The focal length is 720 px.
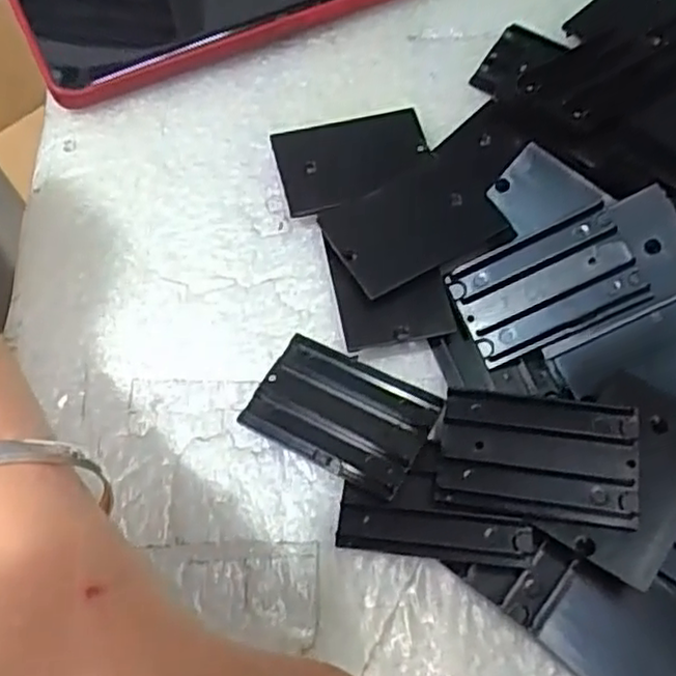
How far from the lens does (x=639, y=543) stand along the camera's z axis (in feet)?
0.635

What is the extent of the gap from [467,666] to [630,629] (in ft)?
0.151

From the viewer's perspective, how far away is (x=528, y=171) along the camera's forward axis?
0.249 metres

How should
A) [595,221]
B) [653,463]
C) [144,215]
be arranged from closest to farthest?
[653,463] < [595,221] < [144,215]

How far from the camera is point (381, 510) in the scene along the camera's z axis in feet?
0.681

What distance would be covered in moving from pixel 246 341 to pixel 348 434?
49mm

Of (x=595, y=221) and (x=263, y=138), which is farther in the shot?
(x=263, y=138)

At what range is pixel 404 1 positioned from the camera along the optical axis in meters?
0.300

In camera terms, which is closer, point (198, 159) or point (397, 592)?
point (397, 592)

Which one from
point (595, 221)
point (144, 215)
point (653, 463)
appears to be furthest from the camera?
point (144, 215)

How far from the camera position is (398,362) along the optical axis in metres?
0.237

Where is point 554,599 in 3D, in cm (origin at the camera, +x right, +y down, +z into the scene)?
(6.0, 7.3, 20.0)

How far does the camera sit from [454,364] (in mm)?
239

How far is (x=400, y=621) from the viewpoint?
20.5 centimetres

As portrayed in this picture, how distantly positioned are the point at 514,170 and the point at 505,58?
0.058 m

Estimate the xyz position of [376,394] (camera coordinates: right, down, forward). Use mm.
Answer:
(12, 17, 222)

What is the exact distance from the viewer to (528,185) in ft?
0.809

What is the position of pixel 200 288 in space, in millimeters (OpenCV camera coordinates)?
(-47, -17, 246)

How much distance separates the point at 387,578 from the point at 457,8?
229mm

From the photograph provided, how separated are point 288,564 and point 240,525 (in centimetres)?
1.9

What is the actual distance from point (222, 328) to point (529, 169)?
118 millimetres

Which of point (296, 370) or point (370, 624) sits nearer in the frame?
point (370, 624)

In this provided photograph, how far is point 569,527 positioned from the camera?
0.198 m
